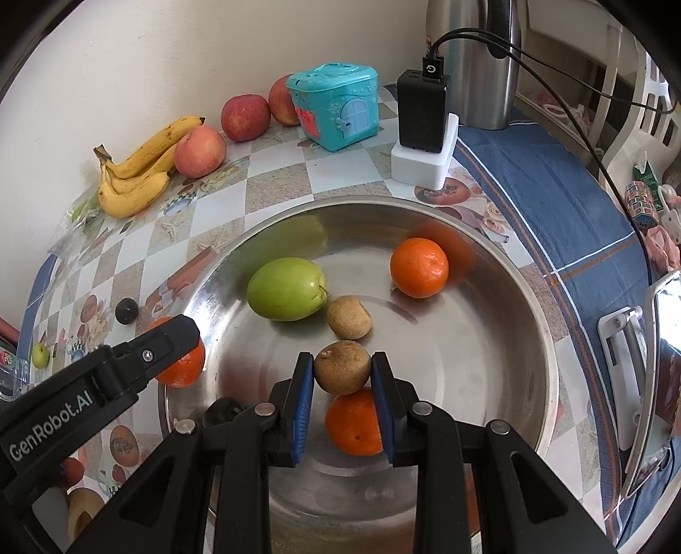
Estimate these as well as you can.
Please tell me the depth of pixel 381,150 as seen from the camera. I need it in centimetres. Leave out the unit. 24.6
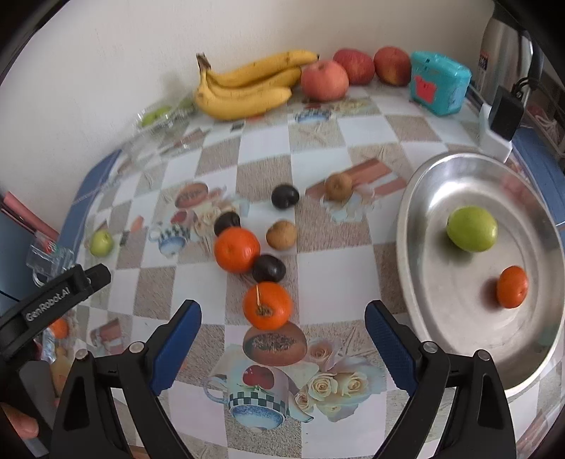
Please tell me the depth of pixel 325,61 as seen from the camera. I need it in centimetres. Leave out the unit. 23.2
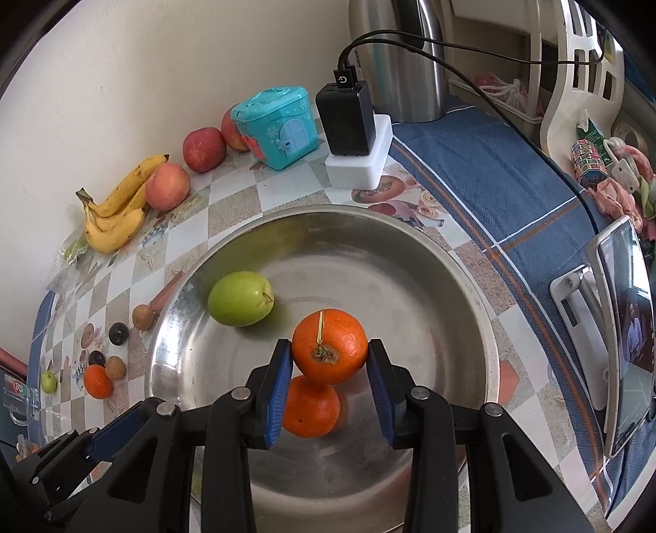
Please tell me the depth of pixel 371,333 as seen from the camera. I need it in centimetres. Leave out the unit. 16.1
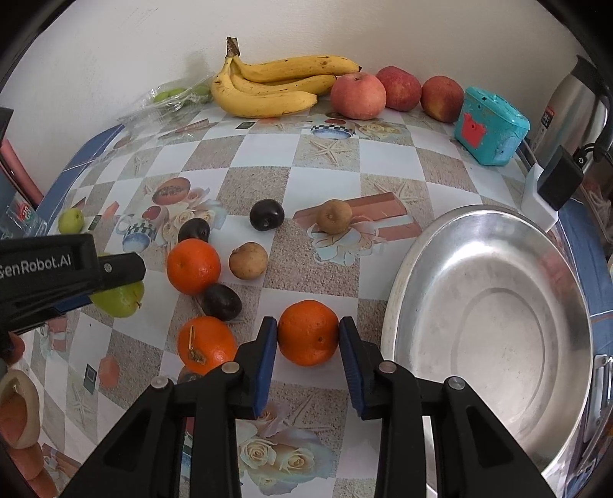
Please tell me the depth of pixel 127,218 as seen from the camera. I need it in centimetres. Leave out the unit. 20.9
